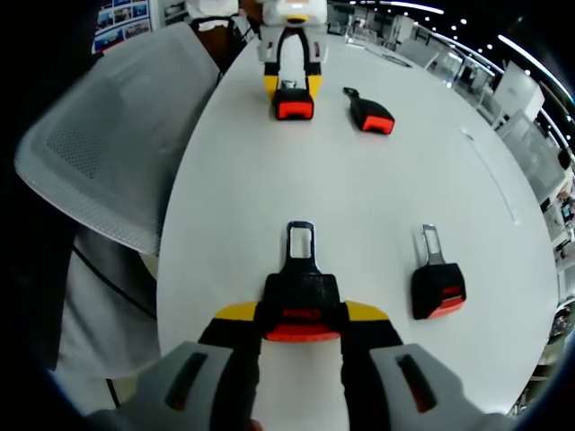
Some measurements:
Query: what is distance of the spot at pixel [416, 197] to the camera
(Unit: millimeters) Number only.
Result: 178
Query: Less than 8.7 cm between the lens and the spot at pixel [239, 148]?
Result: No
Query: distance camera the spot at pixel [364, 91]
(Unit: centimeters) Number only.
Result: 30.7
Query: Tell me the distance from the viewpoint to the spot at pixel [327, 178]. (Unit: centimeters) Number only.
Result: 18.2
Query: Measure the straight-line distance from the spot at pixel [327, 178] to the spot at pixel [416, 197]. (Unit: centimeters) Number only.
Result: 10.4
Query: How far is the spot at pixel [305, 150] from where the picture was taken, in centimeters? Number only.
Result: 20.0
